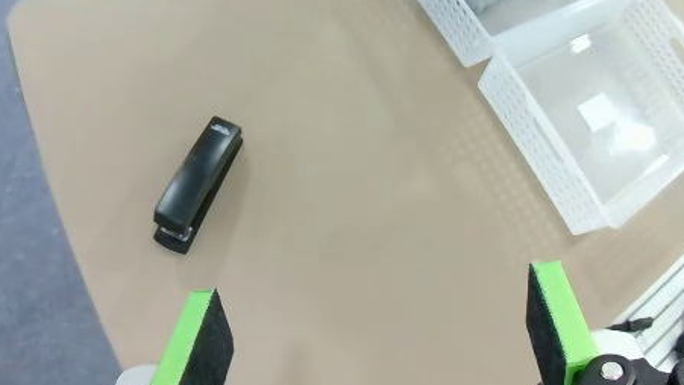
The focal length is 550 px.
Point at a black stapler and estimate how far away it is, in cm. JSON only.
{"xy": [185, 203], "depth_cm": 42.2}
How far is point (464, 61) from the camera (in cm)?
58.3
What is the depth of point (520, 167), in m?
0.548
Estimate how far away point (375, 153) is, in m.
0.529
